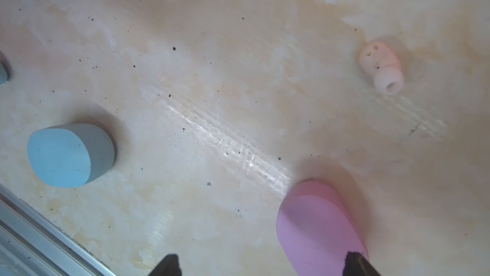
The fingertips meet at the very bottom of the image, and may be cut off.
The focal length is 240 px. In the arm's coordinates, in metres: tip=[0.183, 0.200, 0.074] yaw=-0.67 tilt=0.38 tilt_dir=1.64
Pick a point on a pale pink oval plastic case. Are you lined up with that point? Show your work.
Pale pink oval plastic case: pixel (317, 230)
Spot straight below the gripper: (281, 210)
Error right in the image ~ 0.020 m
Error up in the image ~ -0.006 m
Image right, in the arm's axes = (cos(yaw), sin(yaw)) = (cos(-0.67), sin(-0.67)) = (0.784, -0.621)
Image up, in the arm's axes = (-sin(yaw), cos(yaw)) = (0.621, 0.784)
Move = error right * image right + error up * image up = 0.020 * (0.784, -0.621) + (-0.006) * (0.621, 0.784) = (0.012, -0.017) m
New position = tip + move = (0.183, 0.200) + (0.012, -0.017) = (0.195, 0.183) m
Length of the move = sqrt(0.012**2 + (-0.017)**2) = 0.021 m
Lined up (within 0.02 m)? 0.021 >= 0.02, so no
